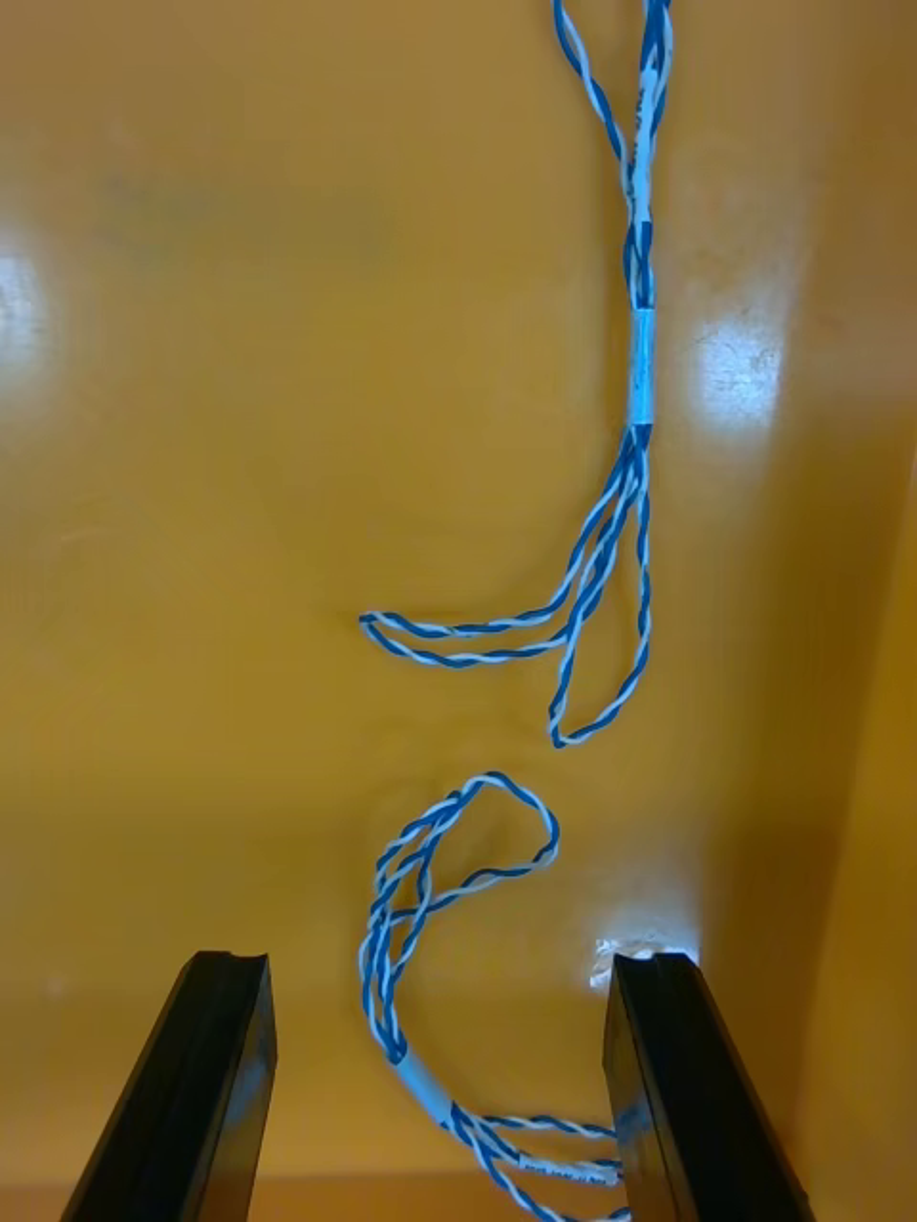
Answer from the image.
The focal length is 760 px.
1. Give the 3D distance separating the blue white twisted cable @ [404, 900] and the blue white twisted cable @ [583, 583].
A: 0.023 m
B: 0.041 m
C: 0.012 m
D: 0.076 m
D
